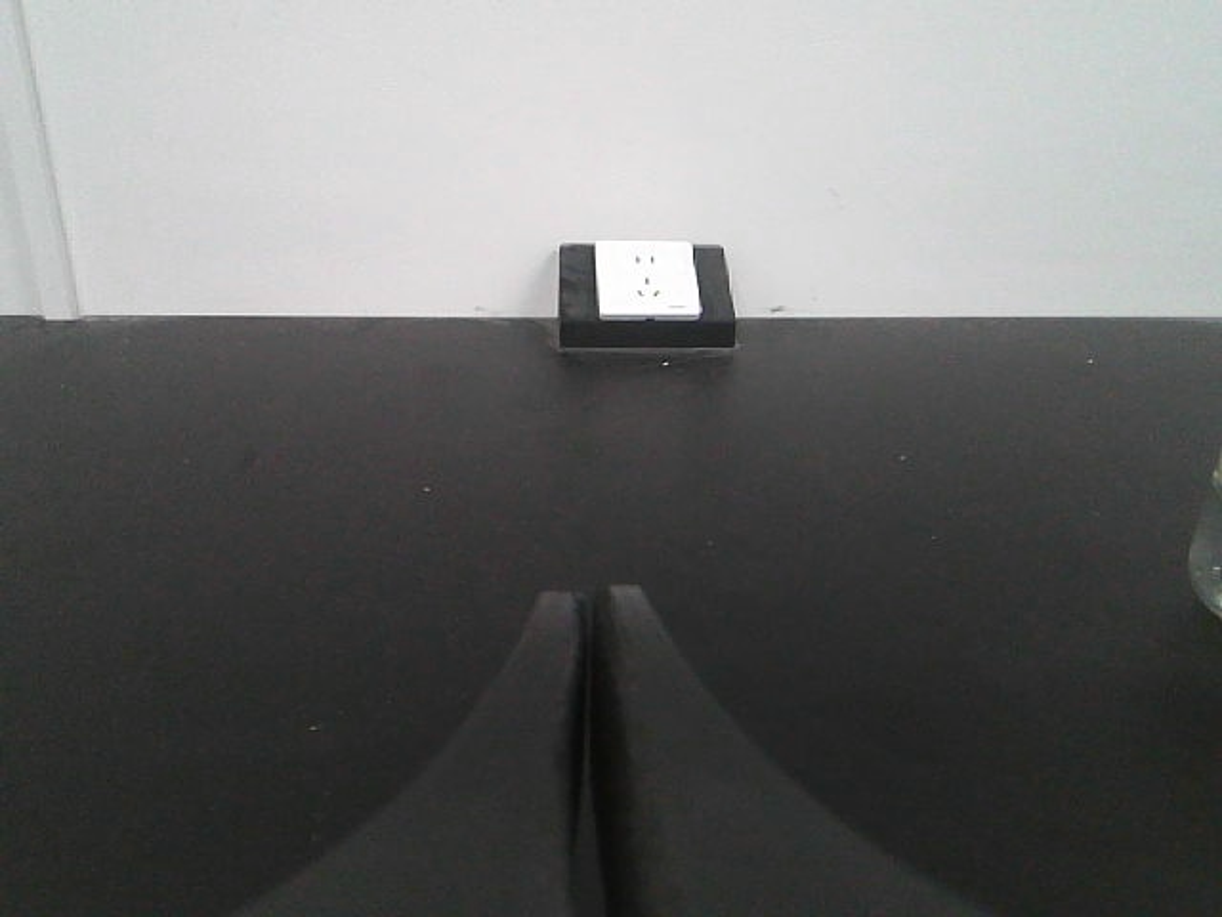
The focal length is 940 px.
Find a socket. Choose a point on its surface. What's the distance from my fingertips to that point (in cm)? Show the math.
Where the fingertips would meet: at (589, 651), depth ≈ 12.0 cm
Socket: at (646, 277), depth ≈ 78.3 cm
Ahead = object depth - fingertip depth = 78.3 - 12.0 = 66.3 cm
Right of the fingertips ≈ 4.9 cm
Down from the fingertips ≈ -14.5 cm
Total distance = √(ahead² + right² + down²) = √(66.3² + 4.9² + (-14.5)²) = 68.0 cm
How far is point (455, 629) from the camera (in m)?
0.410
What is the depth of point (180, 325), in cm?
79.8
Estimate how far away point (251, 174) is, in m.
0.786
